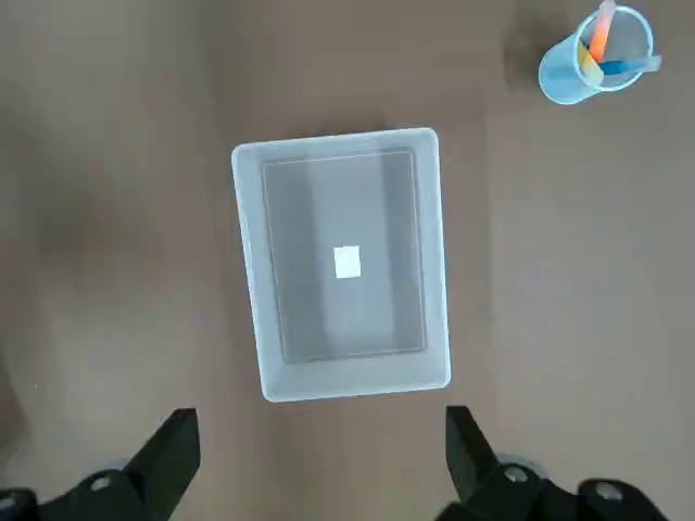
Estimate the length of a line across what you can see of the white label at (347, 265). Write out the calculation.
Real span ≈ 4.4 cm
Edge pixels: (346, 246), (348, 277)
Span in the image = sqrt((348 - 346)^2 + (277 - 246)^2) = 31 px
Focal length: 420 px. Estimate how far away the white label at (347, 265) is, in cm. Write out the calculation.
Depth = focal length * real span / span in the image = 420 * 4.4 / 31 = 59.6 cm
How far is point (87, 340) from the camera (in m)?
0.63
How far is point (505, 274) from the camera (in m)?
0.61
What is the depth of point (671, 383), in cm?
63.3
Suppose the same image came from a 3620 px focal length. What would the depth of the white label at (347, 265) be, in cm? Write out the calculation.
Depth = focal length * real span / span in the image = 3620 * 4.4 / 31 = 513.8 cm
